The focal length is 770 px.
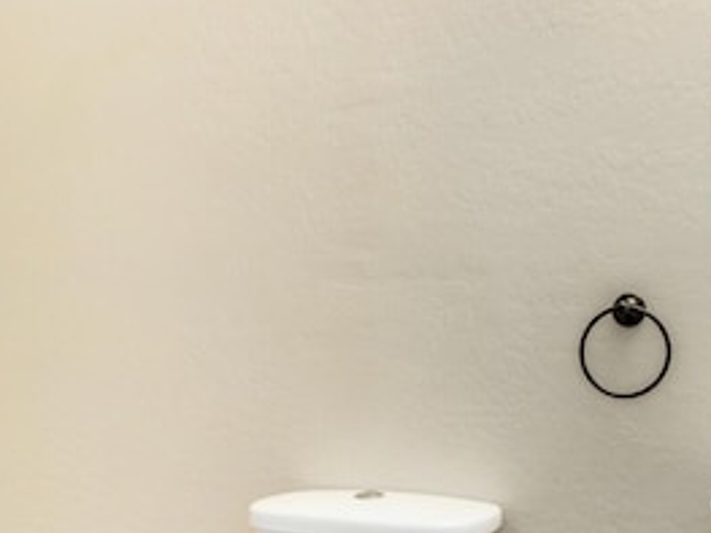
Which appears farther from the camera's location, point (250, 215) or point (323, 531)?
point (250, 215)

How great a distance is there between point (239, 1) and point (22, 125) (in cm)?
62

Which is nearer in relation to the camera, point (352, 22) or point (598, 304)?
point (598, 304)

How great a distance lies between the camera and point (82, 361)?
1.82 m

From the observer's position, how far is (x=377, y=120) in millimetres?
1519

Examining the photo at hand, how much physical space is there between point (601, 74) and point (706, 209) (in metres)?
0.30

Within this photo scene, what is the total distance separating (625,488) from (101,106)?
4.52 feet

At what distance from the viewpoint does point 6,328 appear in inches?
76.5

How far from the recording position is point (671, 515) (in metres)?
1.16

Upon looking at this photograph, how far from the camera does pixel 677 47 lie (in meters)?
1.25

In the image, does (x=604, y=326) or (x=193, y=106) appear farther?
(x=193, y=106)

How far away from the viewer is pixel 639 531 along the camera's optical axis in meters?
1.18

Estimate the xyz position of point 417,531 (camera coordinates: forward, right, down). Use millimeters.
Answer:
(1185, 102, 422)

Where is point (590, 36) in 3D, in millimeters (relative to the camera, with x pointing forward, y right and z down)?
(1328, 411, -391)

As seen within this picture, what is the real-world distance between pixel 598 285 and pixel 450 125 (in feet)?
1.33

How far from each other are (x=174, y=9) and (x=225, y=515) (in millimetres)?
1063

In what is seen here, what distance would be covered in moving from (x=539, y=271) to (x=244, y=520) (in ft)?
2.56

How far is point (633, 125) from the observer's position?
1274 millimetres

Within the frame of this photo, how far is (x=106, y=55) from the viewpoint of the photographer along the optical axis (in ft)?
6.12

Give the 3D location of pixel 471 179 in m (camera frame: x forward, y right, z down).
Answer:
(1.41, 0.22, -0.15)

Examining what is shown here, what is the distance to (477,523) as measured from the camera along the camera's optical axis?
1199 mm
